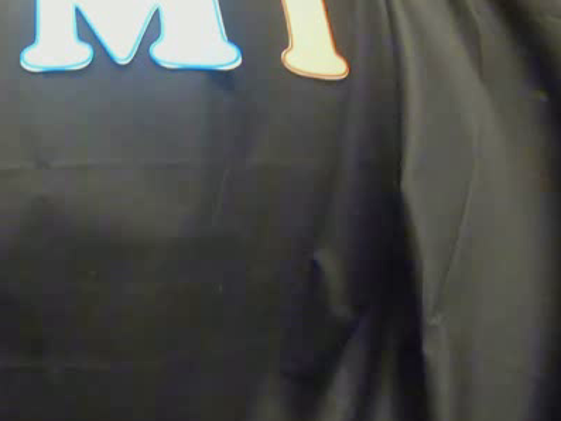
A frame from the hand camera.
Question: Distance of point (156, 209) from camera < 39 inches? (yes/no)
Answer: yes

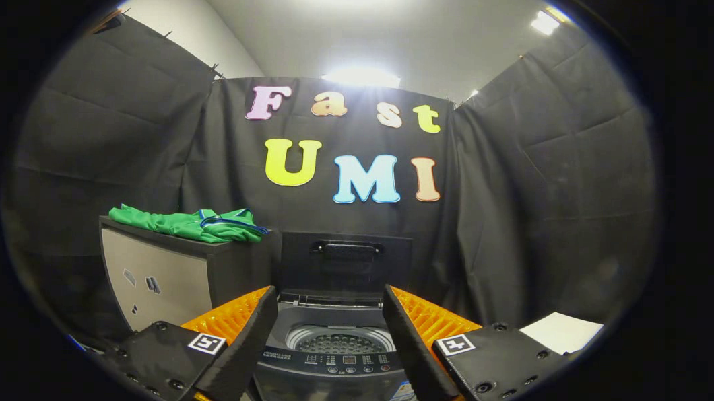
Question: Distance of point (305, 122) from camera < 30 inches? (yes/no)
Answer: no

